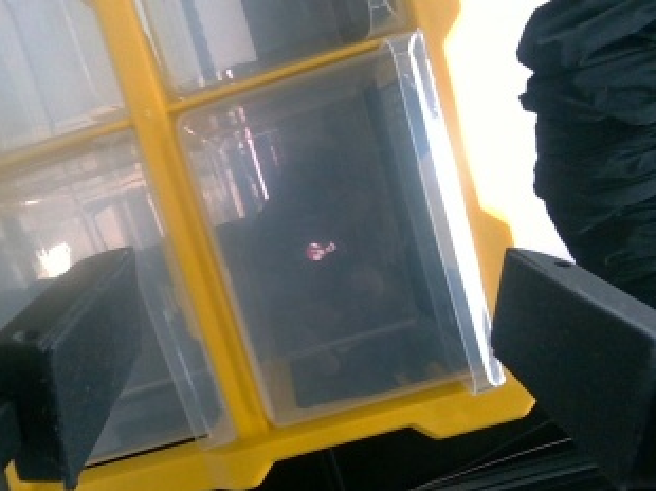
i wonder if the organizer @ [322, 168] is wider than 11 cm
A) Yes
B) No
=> B) No
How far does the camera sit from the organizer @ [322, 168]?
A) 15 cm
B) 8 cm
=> A) 15 cm
